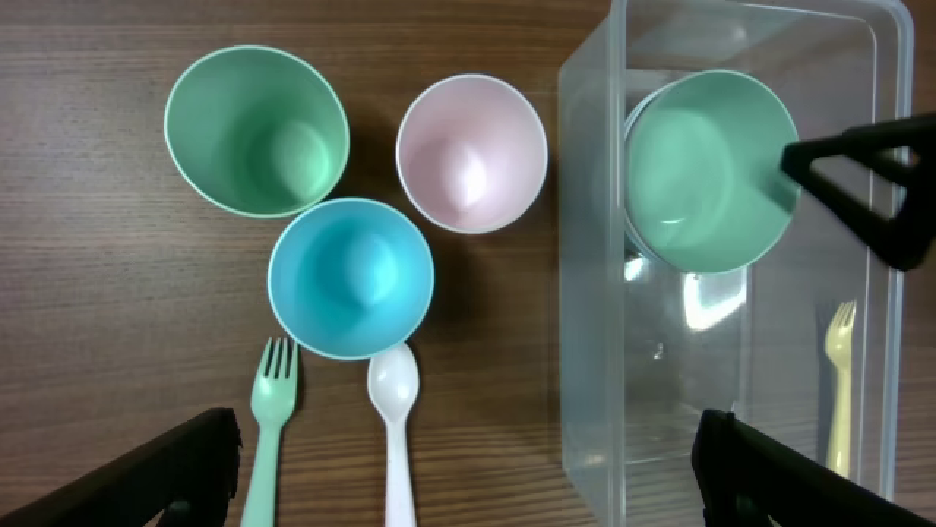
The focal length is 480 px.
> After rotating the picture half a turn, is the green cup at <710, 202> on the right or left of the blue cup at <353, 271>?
left
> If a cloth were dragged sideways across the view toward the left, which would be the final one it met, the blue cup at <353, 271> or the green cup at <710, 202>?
the blue cup
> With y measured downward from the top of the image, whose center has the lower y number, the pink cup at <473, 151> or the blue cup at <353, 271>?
the pink cup
